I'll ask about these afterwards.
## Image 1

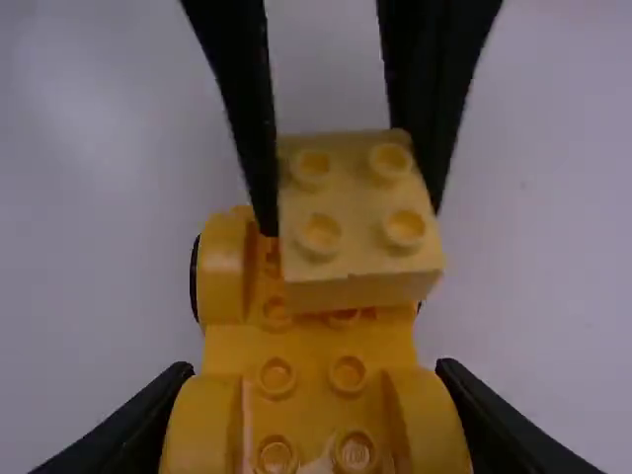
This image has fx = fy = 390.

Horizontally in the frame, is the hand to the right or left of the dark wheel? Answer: Right
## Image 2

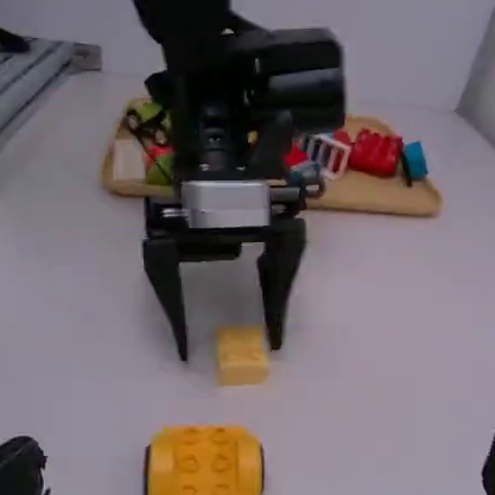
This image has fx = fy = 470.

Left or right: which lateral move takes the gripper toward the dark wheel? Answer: Left
